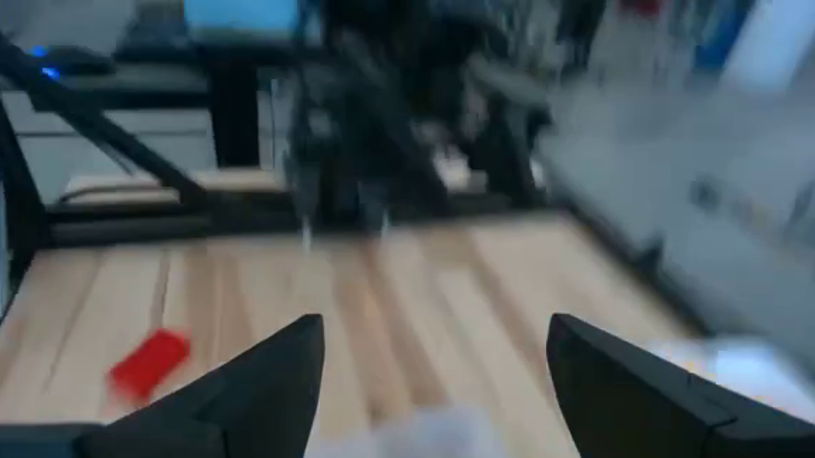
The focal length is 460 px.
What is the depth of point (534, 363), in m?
0.471
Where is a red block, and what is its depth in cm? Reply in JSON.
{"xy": [137, 373], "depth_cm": 38.6}
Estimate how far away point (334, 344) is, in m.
0.461
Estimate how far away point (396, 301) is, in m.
0.522
